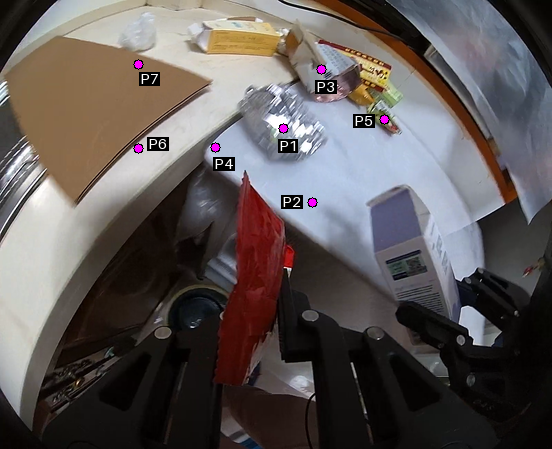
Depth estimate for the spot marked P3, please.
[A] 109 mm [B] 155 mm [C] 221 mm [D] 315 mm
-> C
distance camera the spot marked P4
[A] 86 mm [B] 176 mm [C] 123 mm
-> B
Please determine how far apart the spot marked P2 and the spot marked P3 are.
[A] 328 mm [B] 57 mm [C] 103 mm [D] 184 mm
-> D
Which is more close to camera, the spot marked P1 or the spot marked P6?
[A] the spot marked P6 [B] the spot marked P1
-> A
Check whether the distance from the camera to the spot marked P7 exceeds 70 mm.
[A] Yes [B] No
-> A
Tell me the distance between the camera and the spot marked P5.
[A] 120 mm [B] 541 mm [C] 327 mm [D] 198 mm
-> C
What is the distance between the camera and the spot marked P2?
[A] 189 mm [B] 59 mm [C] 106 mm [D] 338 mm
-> A
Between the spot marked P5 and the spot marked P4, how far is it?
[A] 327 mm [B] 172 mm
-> A
